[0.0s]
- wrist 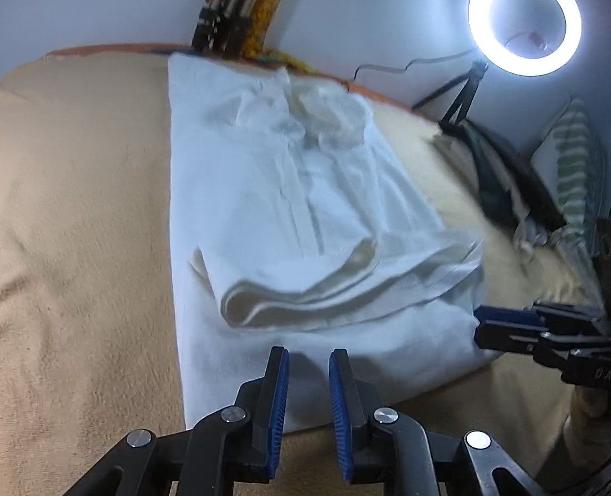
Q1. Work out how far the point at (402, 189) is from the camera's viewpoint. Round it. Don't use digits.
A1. Twelve inches

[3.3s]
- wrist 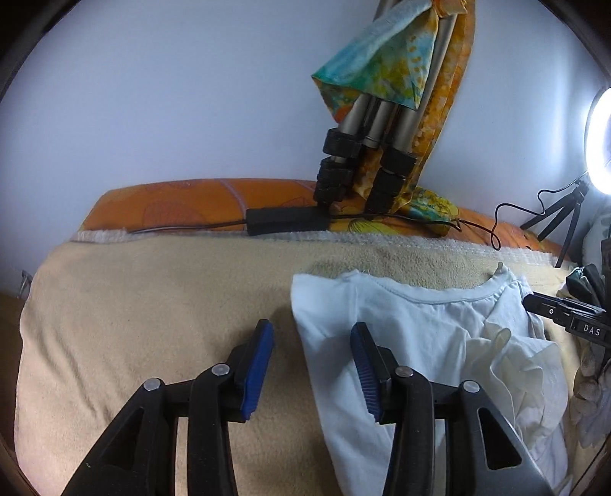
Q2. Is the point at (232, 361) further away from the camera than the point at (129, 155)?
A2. No

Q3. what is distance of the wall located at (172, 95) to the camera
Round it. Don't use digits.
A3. Six inches

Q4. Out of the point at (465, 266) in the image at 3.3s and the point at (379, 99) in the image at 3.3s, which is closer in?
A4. The point at (379, 99) in the image at 3.3s

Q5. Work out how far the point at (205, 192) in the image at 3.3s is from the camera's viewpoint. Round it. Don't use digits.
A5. Eight inches

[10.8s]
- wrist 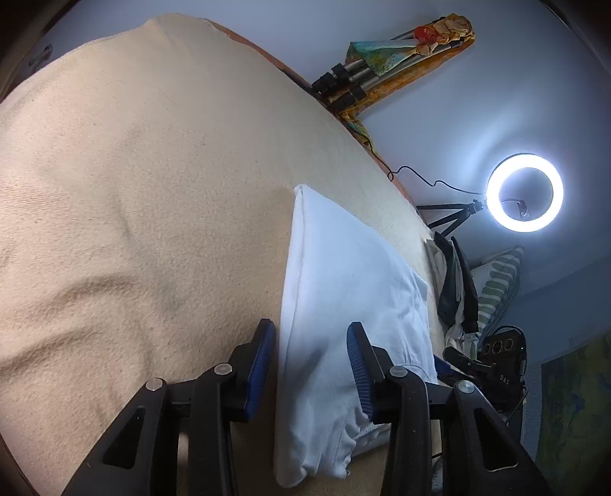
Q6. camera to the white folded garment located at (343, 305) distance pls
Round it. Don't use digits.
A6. Six inches

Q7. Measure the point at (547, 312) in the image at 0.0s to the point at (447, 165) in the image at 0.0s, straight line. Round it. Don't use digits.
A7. Thirteen inches

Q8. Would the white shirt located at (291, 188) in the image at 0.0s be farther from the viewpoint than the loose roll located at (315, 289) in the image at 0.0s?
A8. Yes

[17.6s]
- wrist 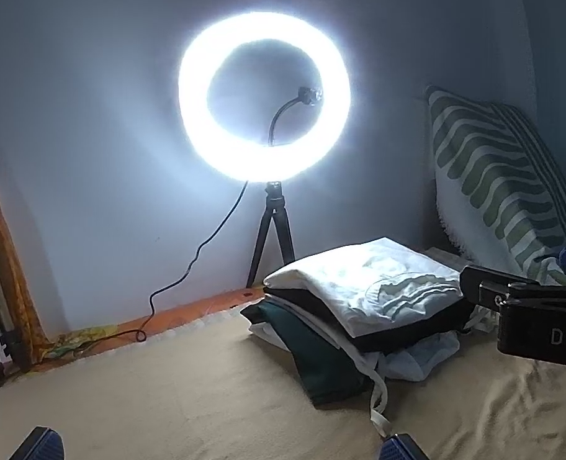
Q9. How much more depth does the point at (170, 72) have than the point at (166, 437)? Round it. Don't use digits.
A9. Nine inches

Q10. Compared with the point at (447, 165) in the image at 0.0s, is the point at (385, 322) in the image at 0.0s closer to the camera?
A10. Yes

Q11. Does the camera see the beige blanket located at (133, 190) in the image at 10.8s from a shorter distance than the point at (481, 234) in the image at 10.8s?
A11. Yes

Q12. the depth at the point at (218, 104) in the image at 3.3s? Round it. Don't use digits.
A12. Seven inches

